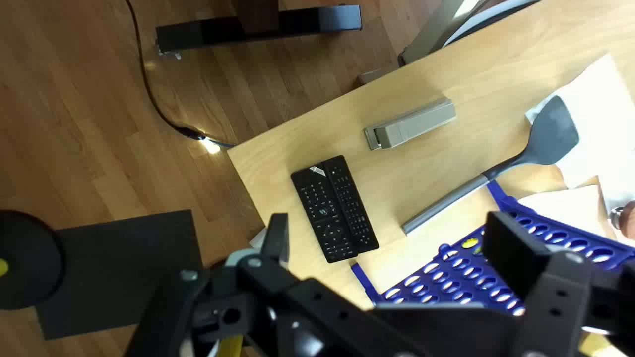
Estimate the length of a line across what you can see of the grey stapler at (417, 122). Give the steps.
Physical span ≈ 13.4 cm
Opposite edges: (368, 142), (454, 108)
Span in pixels = √((454 − 368)² + (142 − 108)²) = 92 px
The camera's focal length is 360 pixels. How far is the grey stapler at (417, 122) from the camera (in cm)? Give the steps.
Depth = focal length × physical span / span in pixels = 360 × 13.4 / 92 = 52.4 cm
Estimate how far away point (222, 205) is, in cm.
131.0
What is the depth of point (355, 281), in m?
0.607
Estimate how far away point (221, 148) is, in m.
1.271
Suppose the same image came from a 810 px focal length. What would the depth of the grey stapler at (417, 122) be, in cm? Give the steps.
Depth = focal length × physical span / span in pixels = 810 × 13.4 / 92 = 118.0 cm
